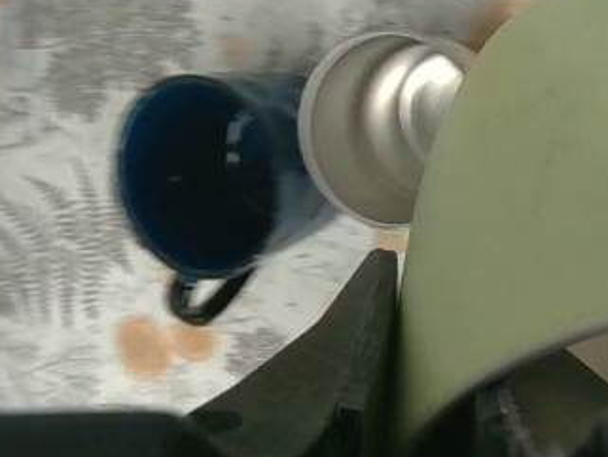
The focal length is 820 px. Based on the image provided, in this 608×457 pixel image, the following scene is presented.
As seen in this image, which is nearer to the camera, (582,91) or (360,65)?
(582,91)

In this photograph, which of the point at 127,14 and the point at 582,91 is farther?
the point at 127,14

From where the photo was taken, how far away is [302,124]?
1.103ft

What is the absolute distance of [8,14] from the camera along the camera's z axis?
516mm

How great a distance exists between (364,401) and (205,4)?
0.389 metres

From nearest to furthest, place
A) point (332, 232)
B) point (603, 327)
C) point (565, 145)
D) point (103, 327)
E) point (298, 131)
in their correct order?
point (603, 327), point (565, 145), point (298, 131), point (332, 232), point (103, 327)

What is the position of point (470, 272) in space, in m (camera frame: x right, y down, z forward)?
(0.020, 0.005, 0.096)

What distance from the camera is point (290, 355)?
0.098 m

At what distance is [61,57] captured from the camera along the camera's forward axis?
502 mm

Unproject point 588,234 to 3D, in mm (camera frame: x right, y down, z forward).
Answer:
(31, 1, 87)

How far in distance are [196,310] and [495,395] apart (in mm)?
326

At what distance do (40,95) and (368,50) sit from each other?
253 mm

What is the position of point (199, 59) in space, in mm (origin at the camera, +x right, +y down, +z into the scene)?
(-55, -92, 453)

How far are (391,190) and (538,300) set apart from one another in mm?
272

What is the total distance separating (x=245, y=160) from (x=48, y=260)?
0.172 meters

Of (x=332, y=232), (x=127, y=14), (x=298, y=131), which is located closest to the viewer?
(x=298, y=131)

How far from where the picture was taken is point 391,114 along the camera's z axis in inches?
14.34

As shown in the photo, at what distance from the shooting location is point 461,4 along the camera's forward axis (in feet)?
1.221

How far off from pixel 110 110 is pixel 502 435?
0.449 m

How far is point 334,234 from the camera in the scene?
432mm

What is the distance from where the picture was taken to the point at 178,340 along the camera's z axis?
19.73 inches

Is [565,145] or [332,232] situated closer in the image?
[565,145]

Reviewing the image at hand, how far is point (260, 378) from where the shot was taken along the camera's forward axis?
0.092 metres
